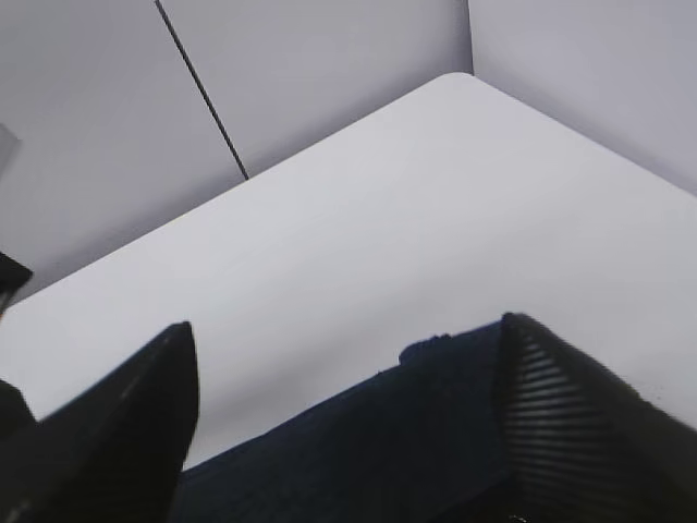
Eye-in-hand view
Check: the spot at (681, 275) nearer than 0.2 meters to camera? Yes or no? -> No.
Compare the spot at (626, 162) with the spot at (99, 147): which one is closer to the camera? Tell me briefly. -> The closer one is the spot at (626, 162).
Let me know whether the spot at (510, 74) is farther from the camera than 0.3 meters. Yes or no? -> Yes.
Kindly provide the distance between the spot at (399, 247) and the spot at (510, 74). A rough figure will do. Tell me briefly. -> About 0.27 meters, straight-line.
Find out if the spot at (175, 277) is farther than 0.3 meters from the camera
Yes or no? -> Yes.
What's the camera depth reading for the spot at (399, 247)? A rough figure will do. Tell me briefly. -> The camera is 0.48 meters from the spot at (399, 247).
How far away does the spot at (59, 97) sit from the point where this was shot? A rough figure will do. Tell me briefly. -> 0.50 meters from the camera.
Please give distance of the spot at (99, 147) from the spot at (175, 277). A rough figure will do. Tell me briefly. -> It's about 0.15 meters.
